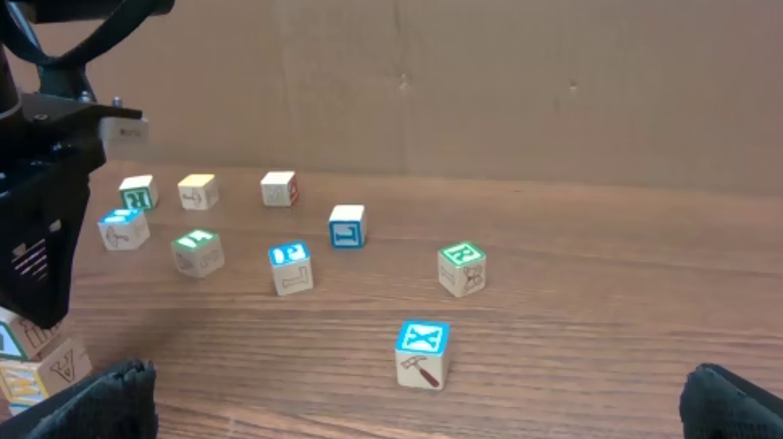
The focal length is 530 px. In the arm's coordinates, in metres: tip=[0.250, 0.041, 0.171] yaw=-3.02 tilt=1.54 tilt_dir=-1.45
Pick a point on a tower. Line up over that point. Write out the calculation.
Tower: at (15, 355)
Going straight down, the gripper lands: below the picture
Error right in the picture ≈ -0.224 m
Error up in the picture ≈ 0.138 m
Picture right, in the arm's axes = (cos(yaw), sin(yaw)) = (cos(-3.02), sin(-3.02)) = (-0.993, -0.121)
Picture up, in the arm's axes = (-sin(yaw), cos(yaw)) = (0.121, -0.993)
Move = error right × picture right + error up × picture up = -0.224 × (-0.993, -0.121) + 0.138 × (0.121, -0.993) = (0.239, -0.110) m
New position = tip + move = (0.250, 0.041) + (0.239, -0.110) = (0.489, -0.069) m
Length of the move = √(0.239² + (-0.110)²) = 0.263 m
Lined up before the move (within 0.02 m)? 0.263 ≥ 0.02, so no
